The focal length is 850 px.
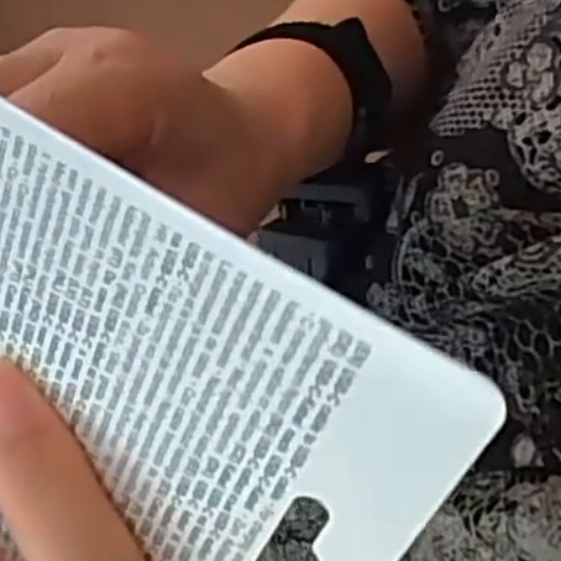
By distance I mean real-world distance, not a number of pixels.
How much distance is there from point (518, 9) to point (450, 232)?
0.082 metres

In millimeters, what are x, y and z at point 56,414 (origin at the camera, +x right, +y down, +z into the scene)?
(-40, 24, 148)

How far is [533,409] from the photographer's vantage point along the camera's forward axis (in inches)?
10.20

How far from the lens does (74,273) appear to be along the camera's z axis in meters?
0.135

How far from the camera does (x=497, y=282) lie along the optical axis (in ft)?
0.824

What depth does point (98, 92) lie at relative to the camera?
18.4 centimetres

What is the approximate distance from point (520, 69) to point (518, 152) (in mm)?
29

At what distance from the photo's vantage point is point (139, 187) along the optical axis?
0.124m

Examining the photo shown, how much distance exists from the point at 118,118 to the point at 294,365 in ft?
0.287

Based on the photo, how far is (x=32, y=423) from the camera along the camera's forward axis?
0.146 metres

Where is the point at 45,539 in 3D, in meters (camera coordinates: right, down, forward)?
(-0.040, 0.043, 0.143)

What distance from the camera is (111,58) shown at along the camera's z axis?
0.188 metres

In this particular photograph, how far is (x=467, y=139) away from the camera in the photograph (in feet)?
0.904

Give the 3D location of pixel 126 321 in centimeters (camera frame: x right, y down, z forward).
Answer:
(-2.5, 0.7, 13.5)

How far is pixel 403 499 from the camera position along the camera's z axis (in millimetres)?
131

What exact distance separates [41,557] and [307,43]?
0.686 feet
